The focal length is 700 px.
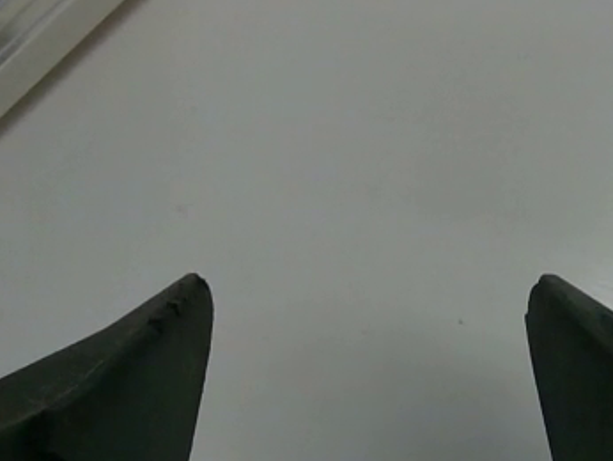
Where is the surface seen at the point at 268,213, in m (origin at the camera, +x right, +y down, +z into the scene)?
(-0.023, -0.011, 0.436)

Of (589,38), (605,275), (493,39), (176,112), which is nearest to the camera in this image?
(605,275)

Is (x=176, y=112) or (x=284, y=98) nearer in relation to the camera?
(x=284, y=98)

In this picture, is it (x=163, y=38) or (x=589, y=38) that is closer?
(x=589, y=38)

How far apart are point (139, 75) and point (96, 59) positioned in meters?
0.04

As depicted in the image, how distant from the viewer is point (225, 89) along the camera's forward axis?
46.9 cm

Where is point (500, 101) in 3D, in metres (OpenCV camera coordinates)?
(0.110, -0.073, 0.384)

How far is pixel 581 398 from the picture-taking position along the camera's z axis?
4.31 inches

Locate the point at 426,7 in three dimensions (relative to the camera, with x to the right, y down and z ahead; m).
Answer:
(0.073, -0.137, 0.416)

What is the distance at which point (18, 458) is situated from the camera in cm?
7.4

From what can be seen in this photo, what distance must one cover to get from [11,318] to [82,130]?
14.0 centimetres

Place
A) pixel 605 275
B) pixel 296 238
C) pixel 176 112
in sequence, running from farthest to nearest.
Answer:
1. pixel 176 112
2. pixel 296 238
3. pixel 605 275

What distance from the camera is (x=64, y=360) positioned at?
4.05 inches

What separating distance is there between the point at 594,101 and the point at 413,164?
0.11 metres

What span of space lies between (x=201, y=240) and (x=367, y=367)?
0.14 m

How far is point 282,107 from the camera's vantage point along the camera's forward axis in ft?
1.47

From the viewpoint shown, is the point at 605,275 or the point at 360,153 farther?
the point at 360,153

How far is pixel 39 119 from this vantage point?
0.54 metres

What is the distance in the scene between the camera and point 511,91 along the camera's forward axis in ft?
1.26

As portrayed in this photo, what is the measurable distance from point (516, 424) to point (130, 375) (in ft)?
0.95

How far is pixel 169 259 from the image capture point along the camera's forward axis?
461 millimetres

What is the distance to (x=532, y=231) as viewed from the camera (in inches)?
14.30

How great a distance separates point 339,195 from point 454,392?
131mm
